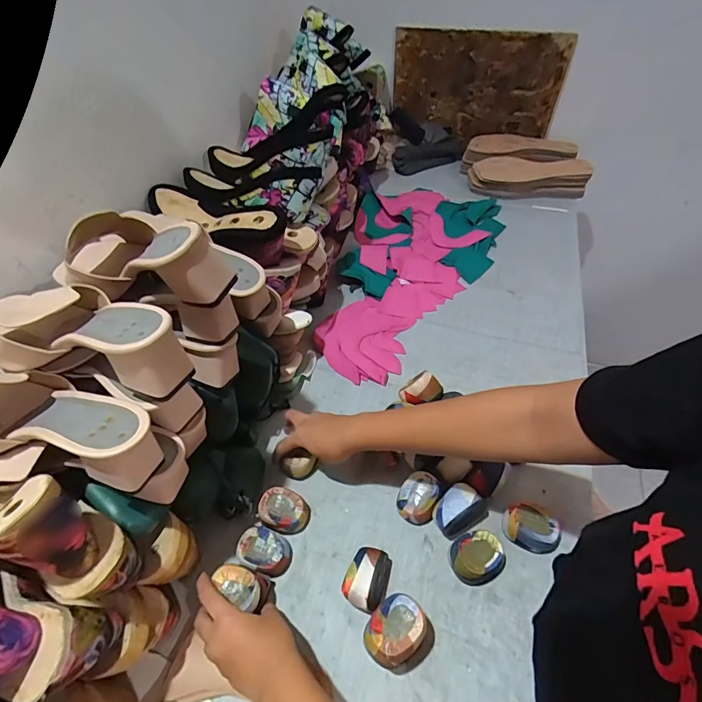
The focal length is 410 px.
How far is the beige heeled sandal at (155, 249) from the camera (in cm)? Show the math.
Edges: (55, 270), (234, 280)
True size ≈ 18.3 cm
Size in the image = √((234 - 55)² + (280 - 270)²) = 179 px
Distance = focal length · true size / size in the image = 410 · 18.3 / 179 = 41.9 cm
